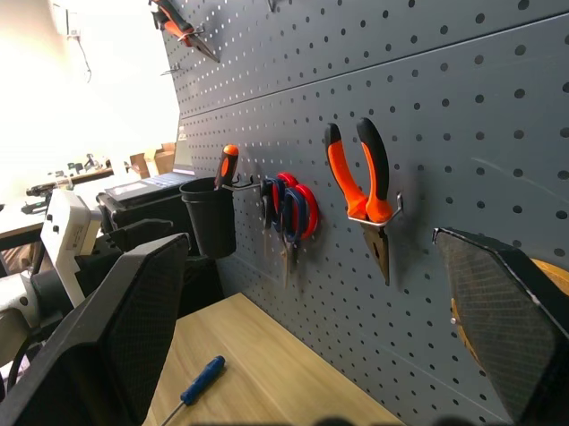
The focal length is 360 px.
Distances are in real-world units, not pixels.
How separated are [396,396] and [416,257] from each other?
0.184 m

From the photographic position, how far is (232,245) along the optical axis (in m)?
0.567

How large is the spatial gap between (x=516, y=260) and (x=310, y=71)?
30.7 centimetres

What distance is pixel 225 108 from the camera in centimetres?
53.8

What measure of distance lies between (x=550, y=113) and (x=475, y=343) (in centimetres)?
16.6

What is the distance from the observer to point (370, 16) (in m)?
0.268

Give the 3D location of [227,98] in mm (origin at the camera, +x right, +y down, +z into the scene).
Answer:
(-85, -169, 522)

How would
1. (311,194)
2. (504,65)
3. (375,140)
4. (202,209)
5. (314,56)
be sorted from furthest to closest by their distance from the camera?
(202,209)
(311,194)
(314,56)
(375,140)
(504,65)

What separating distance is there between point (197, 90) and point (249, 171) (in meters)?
0.207

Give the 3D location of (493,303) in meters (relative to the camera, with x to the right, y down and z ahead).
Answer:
(0.046, 0.020, 0.078)

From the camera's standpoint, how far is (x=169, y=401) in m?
0.489

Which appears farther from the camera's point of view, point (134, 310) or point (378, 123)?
point (378, 123)

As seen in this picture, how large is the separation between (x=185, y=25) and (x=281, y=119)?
9.74 inches

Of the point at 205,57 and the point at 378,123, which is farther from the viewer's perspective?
the point at 205,57

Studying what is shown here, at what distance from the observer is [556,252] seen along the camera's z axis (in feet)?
0.688

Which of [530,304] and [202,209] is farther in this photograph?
[202,209]

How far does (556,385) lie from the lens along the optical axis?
0.206 feet

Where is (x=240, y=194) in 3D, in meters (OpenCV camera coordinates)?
(-0.072, -0.030, 0.581)

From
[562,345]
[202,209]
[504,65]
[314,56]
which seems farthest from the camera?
[202,209]

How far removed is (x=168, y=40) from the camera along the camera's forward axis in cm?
67.6

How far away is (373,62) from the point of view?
0.277 m

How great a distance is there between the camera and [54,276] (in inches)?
11.23

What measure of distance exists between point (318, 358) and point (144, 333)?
480mm
